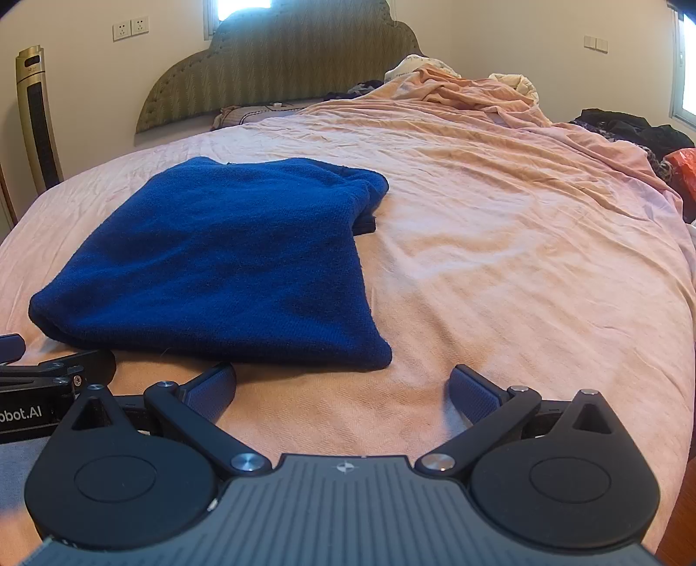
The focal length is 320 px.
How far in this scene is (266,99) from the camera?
4.668 ft

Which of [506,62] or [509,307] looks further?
[506,62]

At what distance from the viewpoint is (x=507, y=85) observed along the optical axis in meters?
0.781

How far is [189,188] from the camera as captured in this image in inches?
9.52

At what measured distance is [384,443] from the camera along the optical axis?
0.116m

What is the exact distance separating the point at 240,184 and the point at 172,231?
80 mm

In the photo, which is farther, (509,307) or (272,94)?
(272,94)

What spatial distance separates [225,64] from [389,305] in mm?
1595

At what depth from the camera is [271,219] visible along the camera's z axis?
0.198m

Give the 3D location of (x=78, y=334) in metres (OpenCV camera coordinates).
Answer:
(-0.148, 0.024, 0.136)

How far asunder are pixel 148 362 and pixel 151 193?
16.0 centimetres

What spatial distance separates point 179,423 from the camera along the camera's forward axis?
0.063m

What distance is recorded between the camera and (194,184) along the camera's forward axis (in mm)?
248

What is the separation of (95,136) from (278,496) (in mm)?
1650

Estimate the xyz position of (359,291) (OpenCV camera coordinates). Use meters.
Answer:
(0.009, 0.000, 0.166)

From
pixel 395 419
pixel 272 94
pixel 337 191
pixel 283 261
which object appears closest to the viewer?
pixel 395 419

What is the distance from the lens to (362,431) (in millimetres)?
121

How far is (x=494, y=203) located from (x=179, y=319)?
1.007 feet

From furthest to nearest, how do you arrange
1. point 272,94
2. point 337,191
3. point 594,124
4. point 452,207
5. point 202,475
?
point 272,94
point 594,124
point 452,207
point 337,191
point 202,475

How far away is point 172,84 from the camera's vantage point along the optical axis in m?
1.100

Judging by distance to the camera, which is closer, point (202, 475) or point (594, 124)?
point (202, 475)

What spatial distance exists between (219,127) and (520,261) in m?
1.419

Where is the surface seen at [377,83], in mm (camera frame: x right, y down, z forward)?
(157, -923, 1218)
